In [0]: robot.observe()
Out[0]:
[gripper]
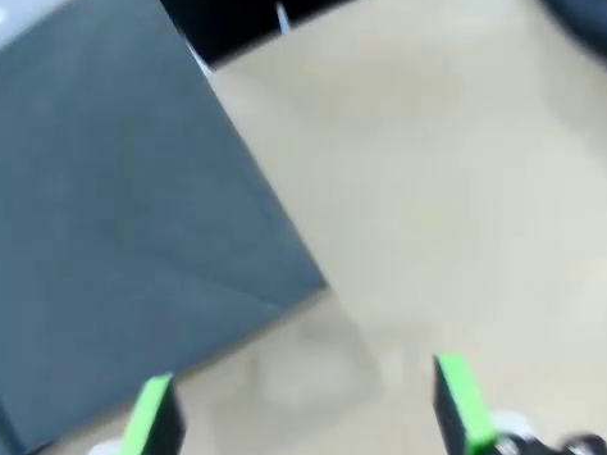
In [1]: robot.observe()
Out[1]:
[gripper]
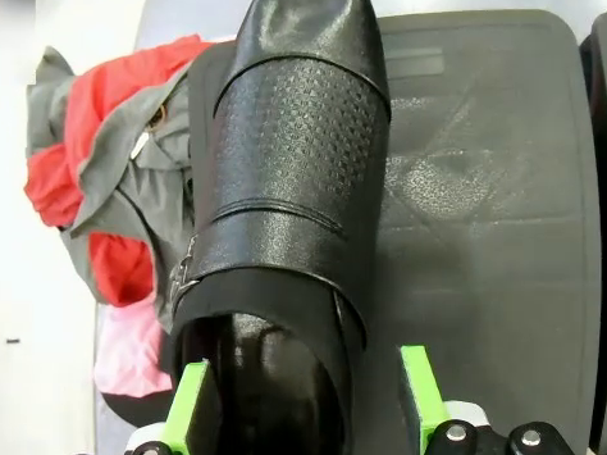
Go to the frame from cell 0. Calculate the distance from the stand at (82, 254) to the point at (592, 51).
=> 414 mm
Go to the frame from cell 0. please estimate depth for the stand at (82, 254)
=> 241 mm
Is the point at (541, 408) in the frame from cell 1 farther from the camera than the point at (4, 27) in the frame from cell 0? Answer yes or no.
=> No
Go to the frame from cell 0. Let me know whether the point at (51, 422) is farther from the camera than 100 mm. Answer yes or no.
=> Yes
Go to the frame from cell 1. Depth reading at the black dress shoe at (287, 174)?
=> 162 mm
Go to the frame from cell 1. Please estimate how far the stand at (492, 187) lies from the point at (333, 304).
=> 114 mm
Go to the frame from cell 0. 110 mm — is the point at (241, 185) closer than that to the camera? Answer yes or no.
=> No
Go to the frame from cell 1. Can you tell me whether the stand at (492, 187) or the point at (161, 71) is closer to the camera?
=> The stand at (492, 187)
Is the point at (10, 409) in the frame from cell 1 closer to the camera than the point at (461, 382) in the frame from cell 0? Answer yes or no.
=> No
